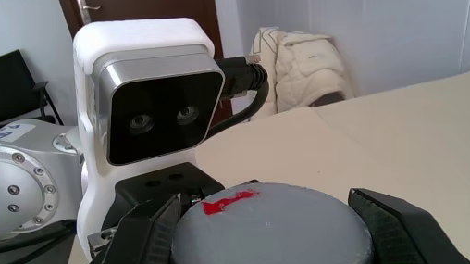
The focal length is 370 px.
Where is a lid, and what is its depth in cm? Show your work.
Position in the image: (273, 257)
Endpoints: (173, 257), (371, 257)
Size in pixels = 371 - 173 = 198 px
Actual size ≈ 4.3 cm
Distance from the camera = focal length · actual size / size in pixels = 370 · 4.3 / 198 = 8.0 cm
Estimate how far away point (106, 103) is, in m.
0.11
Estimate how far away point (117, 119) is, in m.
0.12
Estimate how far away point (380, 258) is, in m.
0.08
